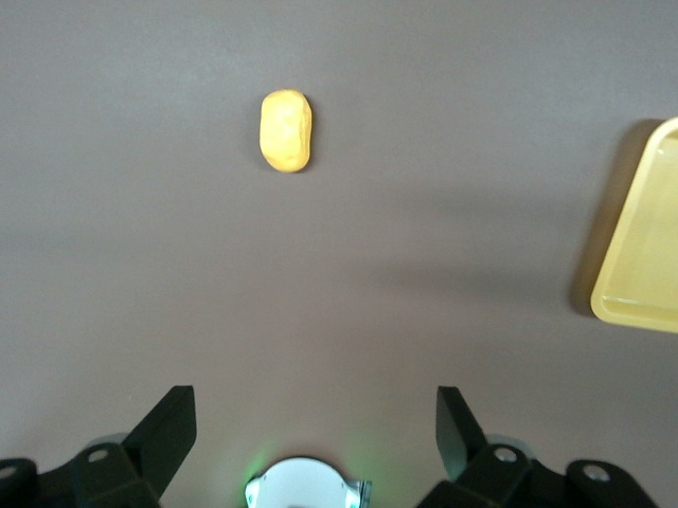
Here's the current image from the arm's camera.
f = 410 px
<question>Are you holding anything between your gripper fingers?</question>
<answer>No, there is nothing gripped between my fingers.</answer>
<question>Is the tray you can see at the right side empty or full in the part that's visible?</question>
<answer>Empty</answer>
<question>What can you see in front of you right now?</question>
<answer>A smooth, yellow, potato-like object and part of a yellow tray sit on a plain grey surface, with my black gripper fingers and a rounded white object at the bottom edge.</answer>
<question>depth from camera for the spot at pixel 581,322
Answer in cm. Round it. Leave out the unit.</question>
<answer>56</answer>
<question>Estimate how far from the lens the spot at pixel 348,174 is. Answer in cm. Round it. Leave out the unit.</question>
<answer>52</answer>
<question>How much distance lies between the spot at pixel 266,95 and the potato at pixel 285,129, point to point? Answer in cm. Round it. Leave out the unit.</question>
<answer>7</answer>
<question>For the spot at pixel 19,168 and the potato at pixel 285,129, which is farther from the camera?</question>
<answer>spot at pixel 19,168</answer>
